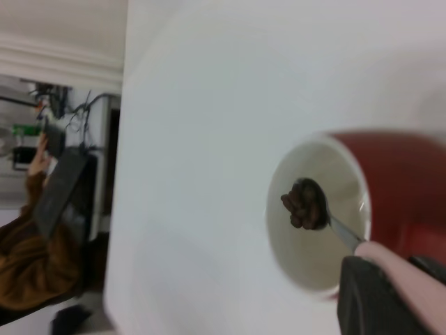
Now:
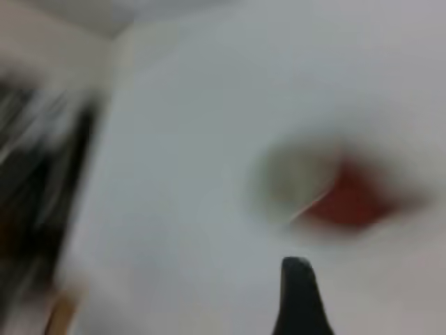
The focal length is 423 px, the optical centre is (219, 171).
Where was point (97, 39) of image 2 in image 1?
[92, 52]
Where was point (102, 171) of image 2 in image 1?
[128, 198]
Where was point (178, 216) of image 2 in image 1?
[209, 251]
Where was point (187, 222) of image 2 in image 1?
[220, 259]
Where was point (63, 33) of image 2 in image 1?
[53, 55]
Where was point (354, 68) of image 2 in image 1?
[397, 28]
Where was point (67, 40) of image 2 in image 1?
[60, 62]
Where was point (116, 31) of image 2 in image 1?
[111, 38]
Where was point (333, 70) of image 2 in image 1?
[366, 35]
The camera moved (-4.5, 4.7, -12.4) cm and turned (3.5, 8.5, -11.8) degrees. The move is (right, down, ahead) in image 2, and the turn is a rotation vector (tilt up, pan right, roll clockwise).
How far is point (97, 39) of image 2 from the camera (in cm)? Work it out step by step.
Match in image 1: (92, 52)
Lens distortion: small
Without the rotation = (92, 52) rotated by (-3.5, -8.5, 11.8) degrees = (49, 43)
Disparity in x = 49 - 97 = -48 px
Pixels from centre = 49 - 219 = -170 px
Depth = (focal length · move right - pixels from centre · move ahead) / disparity = (423 · (-4.5) - (-170) · (-12.4)) / (-48) = (-1903.5 - 2108) / (-48) = -4011.5 / (-48) = 83.6 cm
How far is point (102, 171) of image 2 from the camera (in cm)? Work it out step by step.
Match in image 1: (128, 198)
Lens distortion: small
Without the rotation = (128, 198) rotated by (-3.5, -8.5, 11.8) degrees = (53, 199)
Disparity in x = 53 - 102 = -49 px
Pixels from centre = 53 - 219 = -166 px
Depth = (focal length · move right - pixels from centre · move ahead) / disparity = (423 · (-4.5) - (-166) · (-12.4)) / (-49) = (-1903.5 - 2058.4) / (-49) = -3961.9 / (-49) = 80.9 cm
